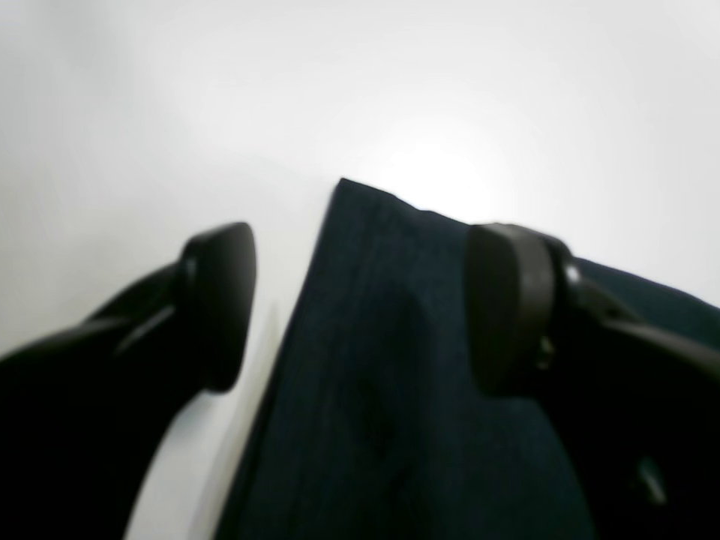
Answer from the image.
Compare the depth of the surface at <284, 272> and the surface at <541, 256>. Which is farther?
the surface at <284, 272>
Looking at this photo, what's the depth of the surface at <492, 476> in centimetres?
13.9 cm
Taking 30 cm as the threshold, is the surface at <281, 481> beyond it from the camera? (Y/N)
N
Depth to the surface at <493, 139>, please. I need it in centimetres.
18.5 cm
